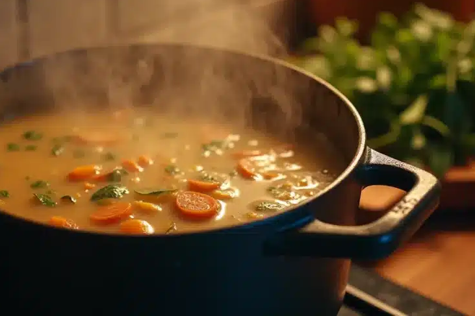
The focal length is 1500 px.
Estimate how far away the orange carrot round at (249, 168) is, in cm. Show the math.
Edge pixels: (239, 160), (255, 179)
Real span ≈ 1.9 cm
Span in the image = sqrt((255 - 239)^2 + (179 - 160)^2) = 25 px
Depth = focal length * real span / span in the image = 1500 * 1.9 / 25 = 114.0 cm
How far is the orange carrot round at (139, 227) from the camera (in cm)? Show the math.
Edge pixels: (120, 227), (153, 227)
Real span ≈ 2.4 cm
Span in the image = 153 - 120 = 33 px
Depth = focal length * real span / span in the image = 1500 * 2.4 / 33 = 109.1 cm
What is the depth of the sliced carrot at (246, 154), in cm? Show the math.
Edge pixels: (232, 155), (262, 152)
Real span ≈ 2.4 cm
Span in the image = sqrt((262 - 232)^2 + (155 - 152)^2) = 30 px
Depth = focal length * real span / span in the image = 1500 * 2.4 / 30 = 120.0 cm
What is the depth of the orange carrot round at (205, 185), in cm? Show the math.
Edge pixels: (187, 184), (219, 187)
Real span ≈ 2.4 cm
Span in the image = sqrt((219 - 187)^2 + (187 - 184)^2) = 32 px
Depth = focal length * real span / span in the image = 1500 * 2.4 / 32 = 112.5 cm
